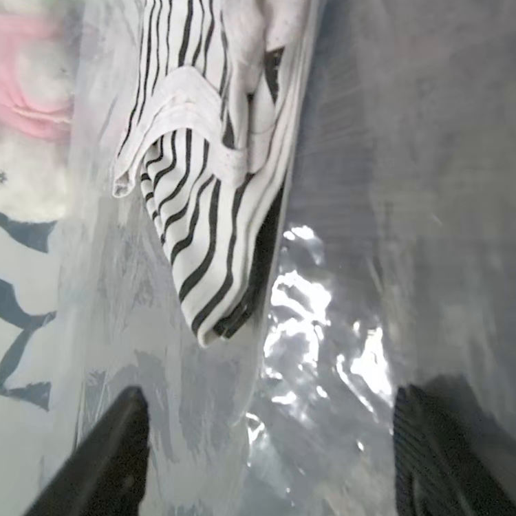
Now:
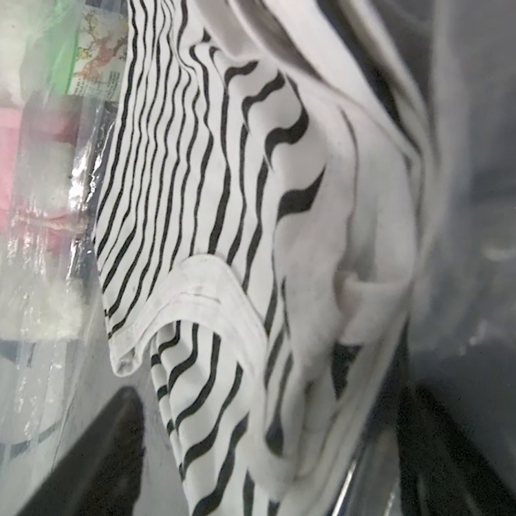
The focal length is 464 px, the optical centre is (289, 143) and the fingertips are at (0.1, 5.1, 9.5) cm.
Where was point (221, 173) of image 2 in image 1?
out of view
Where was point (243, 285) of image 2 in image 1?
[203, 74]
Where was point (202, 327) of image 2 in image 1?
[178, 131]
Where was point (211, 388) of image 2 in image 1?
[186, 177]
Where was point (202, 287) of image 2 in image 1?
[175, 97]
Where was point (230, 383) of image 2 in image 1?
[200, 163]
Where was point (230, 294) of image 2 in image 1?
[194, 87]
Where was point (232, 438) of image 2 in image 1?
[199, 193]
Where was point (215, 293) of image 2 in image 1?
[184, 96]
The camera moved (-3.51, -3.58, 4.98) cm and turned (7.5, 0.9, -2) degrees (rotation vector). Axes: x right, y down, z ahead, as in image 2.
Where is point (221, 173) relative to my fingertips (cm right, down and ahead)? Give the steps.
In image 1: out of view, so can't triangulate
Depth by eye ≈ 15.2 cm
Right of the camera = (x − centre x) × depth ÷ focal length = (221 − 289) × 15.2 ÷ 464 = -2.2 cm
Down from the camera = (y − centre y) × depth ÷ focal length = (173 − 143) × 15.2 ÷ 464 = 1.0 cm
Offset = (right, down, depth) − fingertips = (-2.2, 1.0, 15.2) − (0.1, 5.1, 9.5) = (-2.3, -4.1, 5.7) cm
Between the fingers? no
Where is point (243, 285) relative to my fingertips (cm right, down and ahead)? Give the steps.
In image 1: (203, 74)
Lens distortion: small, but non-square pixels can throw off triangulation
Depth by eye ≈ 13.7 cm
Right of the camera ≈ -1.4 cm
Down from the camera ≈ 3.9 cm
Offset = (right, down, depth) − fingertips = (-1.4, 3.9, 13.7) − (0.1, 5.1, 9.5) = (-1.5, -1.2, 4.2) cm
Between the fingers? no
